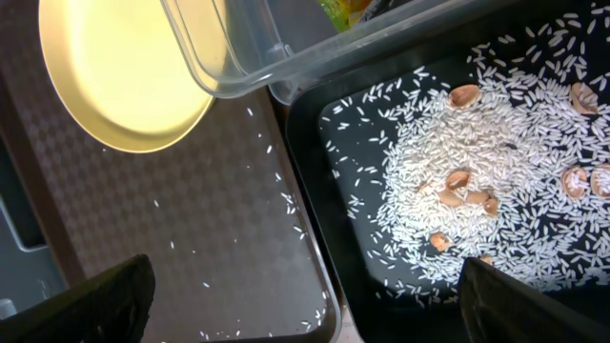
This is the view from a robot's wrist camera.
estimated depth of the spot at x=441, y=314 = 220 mm
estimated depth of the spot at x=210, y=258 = 282 mm
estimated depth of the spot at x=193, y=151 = 265 mm
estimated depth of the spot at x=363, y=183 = 225 mm
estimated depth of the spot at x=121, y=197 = 302 mm
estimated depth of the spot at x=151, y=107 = 267 mm
